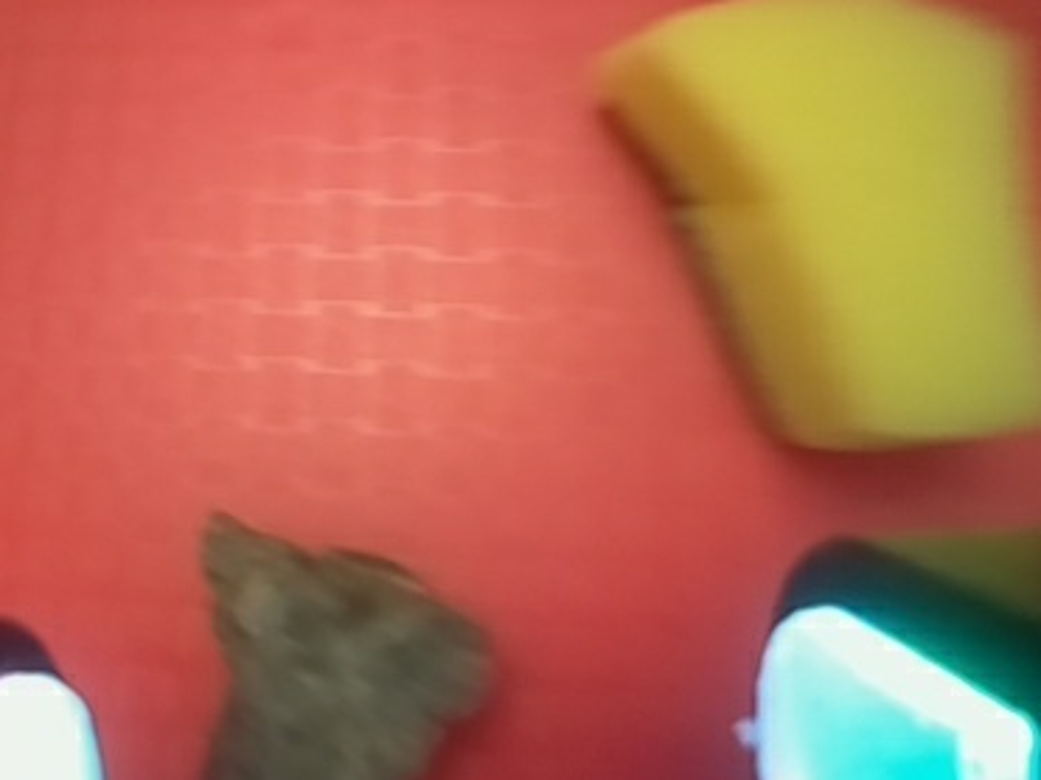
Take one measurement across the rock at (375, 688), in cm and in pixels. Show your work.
Physical size ~ 2.9 cm
Edges: (224, 690), (488, 687)
Size in the image = sqrt((488 - 224)**2 + (690 - 687)**2) = 264 px
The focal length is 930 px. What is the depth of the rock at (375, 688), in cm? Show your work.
Depth = focal length * physical size / size in the image = 930 * 2.9 / 264 = 10.2 cm
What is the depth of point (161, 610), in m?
0.13
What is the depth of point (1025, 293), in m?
0.10
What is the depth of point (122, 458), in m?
0.13
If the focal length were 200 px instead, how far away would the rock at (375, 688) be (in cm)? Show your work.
Depth = focal length * physical size / size in the image = 200 * 2.9 / 264 = 2.2 cm
